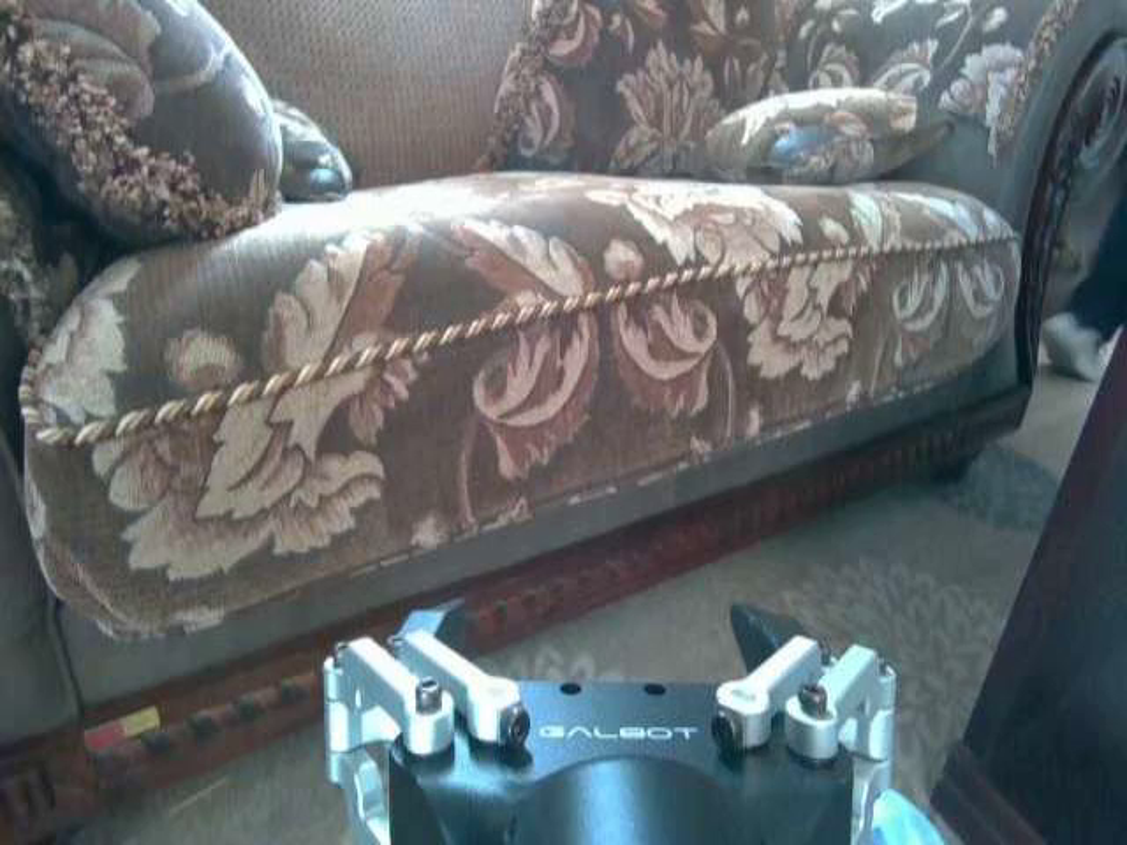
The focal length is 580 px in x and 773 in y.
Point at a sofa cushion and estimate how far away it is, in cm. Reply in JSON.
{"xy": [374, 379], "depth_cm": 48.4}
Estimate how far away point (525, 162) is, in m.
1.118
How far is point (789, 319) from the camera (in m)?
0.693
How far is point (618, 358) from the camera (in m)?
0.591
